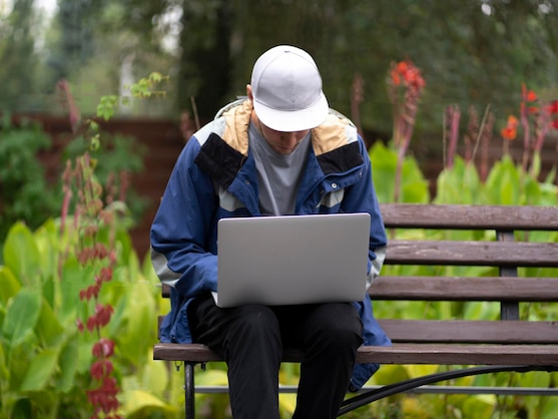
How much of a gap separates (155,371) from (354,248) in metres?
2.26

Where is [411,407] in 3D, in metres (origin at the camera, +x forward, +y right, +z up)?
(6.98, 0.52, -0.78)

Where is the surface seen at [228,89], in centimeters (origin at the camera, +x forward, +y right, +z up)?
(1373, -39, 93)

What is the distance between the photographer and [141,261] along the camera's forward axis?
46.8 ft

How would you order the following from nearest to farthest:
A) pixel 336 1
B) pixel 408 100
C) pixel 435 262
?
pixel 435 262
pixel 408 100
pixel 336 1

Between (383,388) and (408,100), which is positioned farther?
(408,100)

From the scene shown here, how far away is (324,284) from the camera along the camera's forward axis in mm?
4850

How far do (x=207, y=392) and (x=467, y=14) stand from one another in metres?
6.47

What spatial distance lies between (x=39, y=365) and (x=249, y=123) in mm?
1249

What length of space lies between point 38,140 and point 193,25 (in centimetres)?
231

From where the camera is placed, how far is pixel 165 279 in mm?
5285

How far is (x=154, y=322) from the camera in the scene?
696 centimetres

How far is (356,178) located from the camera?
5.41 metres

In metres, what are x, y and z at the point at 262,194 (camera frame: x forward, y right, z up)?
(5.41, -0.05, 0.04)

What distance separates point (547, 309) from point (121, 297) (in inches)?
78.4

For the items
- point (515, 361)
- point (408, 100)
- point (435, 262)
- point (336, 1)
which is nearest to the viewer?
point (515, 361)

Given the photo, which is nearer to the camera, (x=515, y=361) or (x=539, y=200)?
(x=515, y=361)

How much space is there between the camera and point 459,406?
705 centimetres

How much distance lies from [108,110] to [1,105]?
675cm

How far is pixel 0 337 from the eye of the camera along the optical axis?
6.46 metres

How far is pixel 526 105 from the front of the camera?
340 inches

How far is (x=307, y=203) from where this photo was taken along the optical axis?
212 inches

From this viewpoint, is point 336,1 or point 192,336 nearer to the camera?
point 192,336
